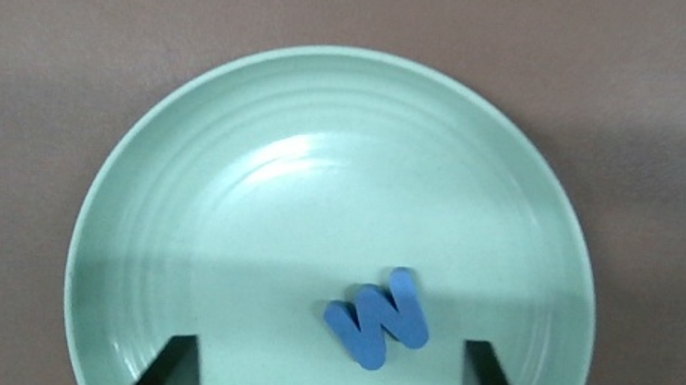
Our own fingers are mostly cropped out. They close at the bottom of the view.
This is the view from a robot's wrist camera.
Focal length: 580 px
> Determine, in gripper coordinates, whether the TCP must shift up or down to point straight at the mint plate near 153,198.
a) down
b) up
b
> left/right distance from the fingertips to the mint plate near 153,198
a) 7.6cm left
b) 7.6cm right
a
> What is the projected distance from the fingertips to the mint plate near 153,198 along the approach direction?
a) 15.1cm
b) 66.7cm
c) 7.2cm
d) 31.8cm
c
